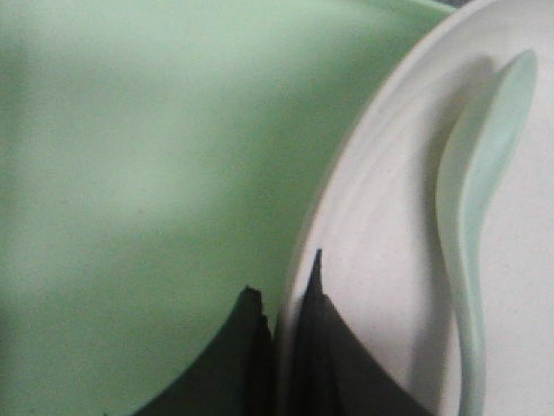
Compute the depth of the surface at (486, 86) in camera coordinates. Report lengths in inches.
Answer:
6.9 in
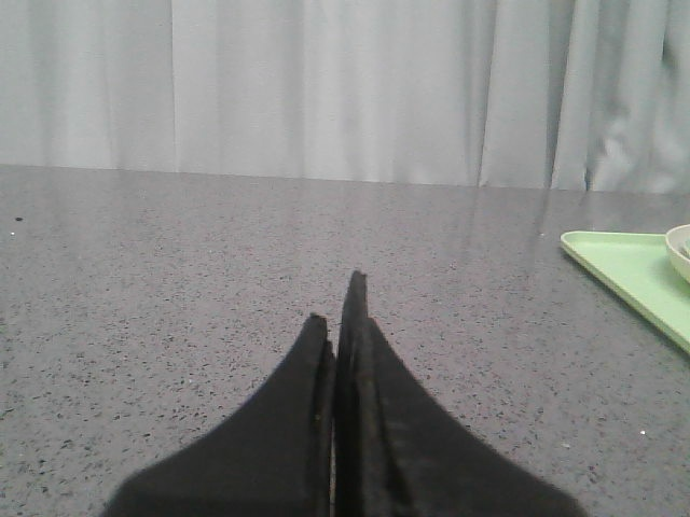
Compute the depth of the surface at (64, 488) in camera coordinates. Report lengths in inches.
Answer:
8.4 in
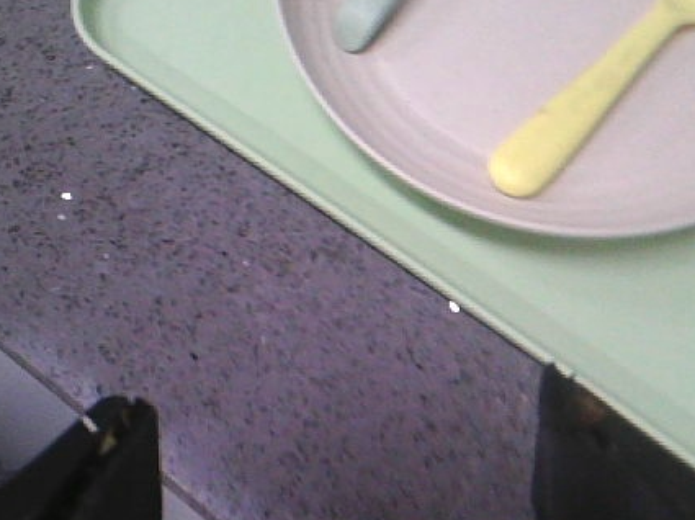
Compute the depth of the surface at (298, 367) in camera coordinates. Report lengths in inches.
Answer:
11.5 in
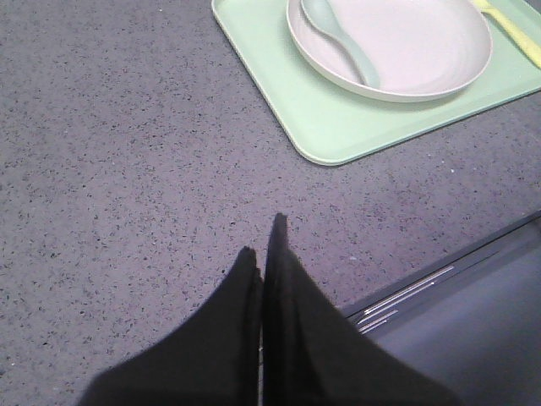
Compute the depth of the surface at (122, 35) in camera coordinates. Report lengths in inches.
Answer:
17.8 in
